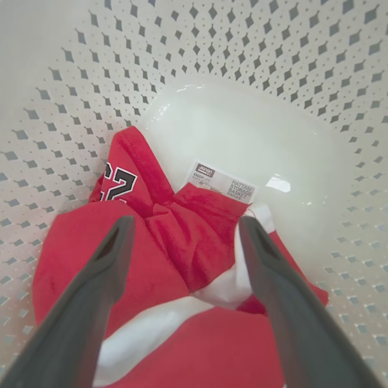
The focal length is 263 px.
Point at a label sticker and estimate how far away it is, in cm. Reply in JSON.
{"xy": [222, 183], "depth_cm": 23.3}
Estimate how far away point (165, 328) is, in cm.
16.3
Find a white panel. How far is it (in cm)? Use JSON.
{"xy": [150, 329], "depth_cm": 15.9}
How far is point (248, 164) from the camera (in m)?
0.232
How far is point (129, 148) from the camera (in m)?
0.219
